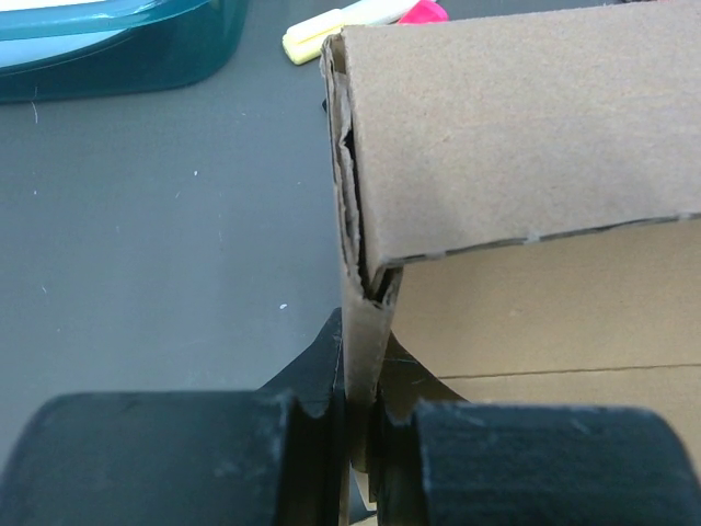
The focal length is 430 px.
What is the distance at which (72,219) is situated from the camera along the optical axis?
0.869ft

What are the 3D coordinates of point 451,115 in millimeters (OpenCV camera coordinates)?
(18, -28, 81)

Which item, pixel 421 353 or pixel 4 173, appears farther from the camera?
pixel 4 173

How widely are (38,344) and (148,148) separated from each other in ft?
0.44

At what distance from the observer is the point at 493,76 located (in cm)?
8.7

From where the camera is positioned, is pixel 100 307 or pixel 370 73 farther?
pixel 100 307

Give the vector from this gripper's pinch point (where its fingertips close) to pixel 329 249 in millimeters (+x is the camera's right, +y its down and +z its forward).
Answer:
(-17, -28, 102)

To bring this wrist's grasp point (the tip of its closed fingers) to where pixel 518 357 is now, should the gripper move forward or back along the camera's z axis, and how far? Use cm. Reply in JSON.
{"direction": "forward", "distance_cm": 4.3}

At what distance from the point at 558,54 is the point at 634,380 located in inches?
7.11

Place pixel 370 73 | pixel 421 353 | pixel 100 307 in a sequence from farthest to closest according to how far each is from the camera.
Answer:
1. pixel 100 307
2. pixel 421 353
3. pixel 370 73

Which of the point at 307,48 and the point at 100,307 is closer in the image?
the point at 100,307

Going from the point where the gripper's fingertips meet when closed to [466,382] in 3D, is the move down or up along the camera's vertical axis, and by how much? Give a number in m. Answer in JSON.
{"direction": "down", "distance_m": 0.037}

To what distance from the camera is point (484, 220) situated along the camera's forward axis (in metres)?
0.07

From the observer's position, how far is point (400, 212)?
2.76 inches

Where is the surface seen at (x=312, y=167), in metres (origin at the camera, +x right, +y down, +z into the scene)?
(-0.027, -0.061, 0.269)

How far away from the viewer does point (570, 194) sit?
7.0cm

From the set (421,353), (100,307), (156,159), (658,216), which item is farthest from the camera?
(156,159)

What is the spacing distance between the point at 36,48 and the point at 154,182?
0.09 metres

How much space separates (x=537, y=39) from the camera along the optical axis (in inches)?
3.66

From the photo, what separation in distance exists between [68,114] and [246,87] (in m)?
0.12

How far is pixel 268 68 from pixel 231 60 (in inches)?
1.12

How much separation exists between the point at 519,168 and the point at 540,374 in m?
0.16

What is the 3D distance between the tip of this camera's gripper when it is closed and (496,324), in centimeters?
6.3

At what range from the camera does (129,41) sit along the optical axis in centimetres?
24.5

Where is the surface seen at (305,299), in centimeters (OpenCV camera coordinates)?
(-2.9, 2.0, 24.2)

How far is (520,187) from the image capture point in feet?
0.23

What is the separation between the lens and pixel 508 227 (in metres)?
0.07
